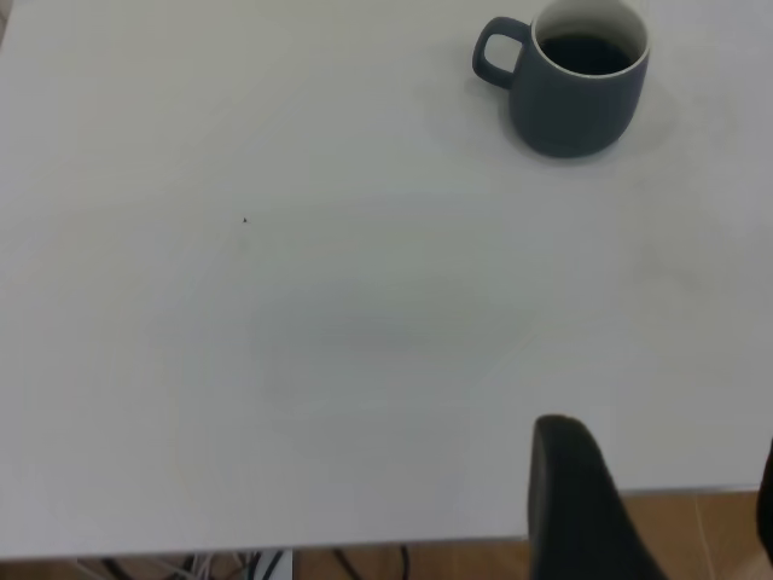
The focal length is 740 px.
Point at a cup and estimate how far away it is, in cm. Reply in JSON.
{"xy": [575, 81], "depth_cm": 49.4}
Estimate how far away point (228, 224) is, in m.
0.548
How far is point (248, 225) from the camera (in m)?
0.547
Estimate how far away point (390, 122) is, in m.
0.584
